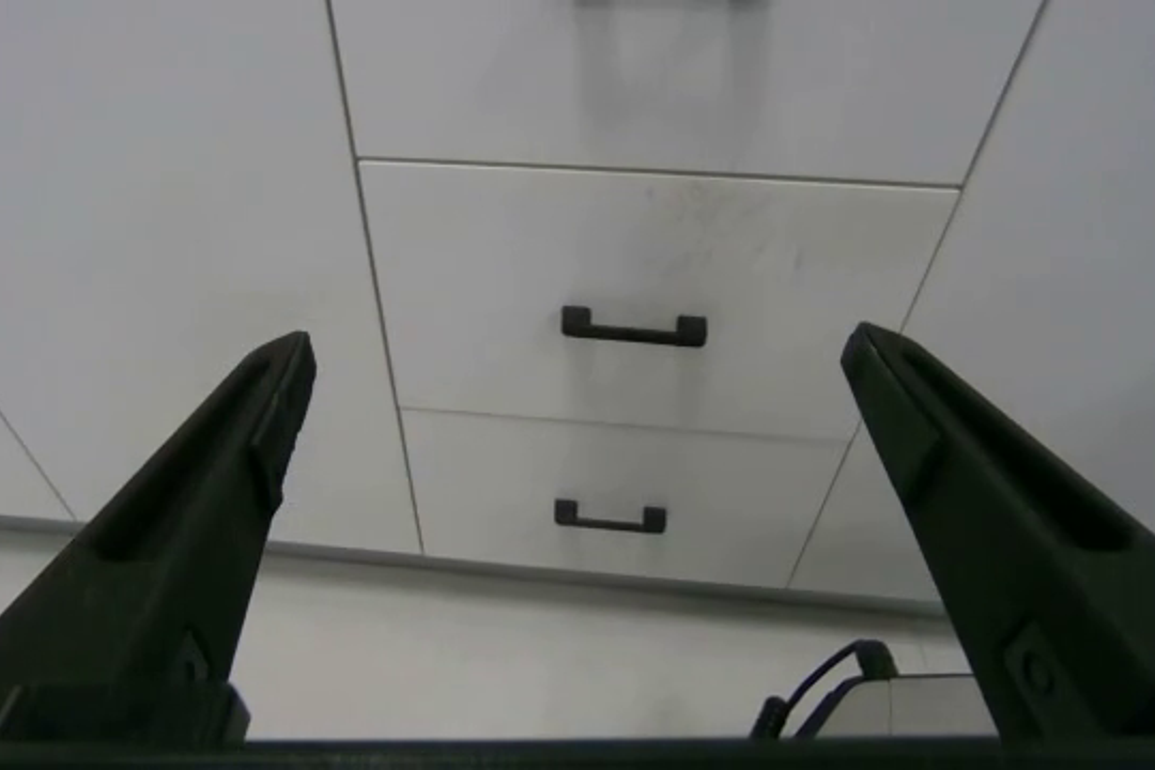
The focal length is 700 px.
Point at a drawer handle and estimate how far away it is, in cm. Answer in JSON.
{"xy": [576, 317], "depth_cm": 47.2}
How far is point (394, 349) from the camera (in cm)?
51.9
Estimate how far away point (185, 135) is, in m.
0.428
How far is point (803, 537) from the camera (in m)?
0.616
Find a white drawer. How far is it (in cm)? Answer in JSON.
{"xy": [839, 88], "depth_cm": 37.5}
